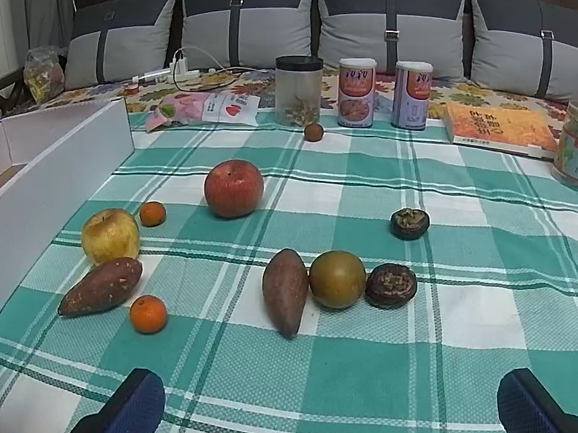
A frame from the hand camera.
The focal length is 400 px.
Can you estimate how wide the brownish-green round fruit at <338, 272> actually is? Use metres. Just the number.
0.05
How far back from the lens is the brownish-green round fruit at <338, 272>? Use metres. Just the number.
0.32
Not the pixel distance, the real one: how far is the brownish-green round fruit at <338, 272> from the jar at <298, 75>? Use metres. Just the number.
0.45
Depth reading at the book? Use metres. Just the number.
0.64
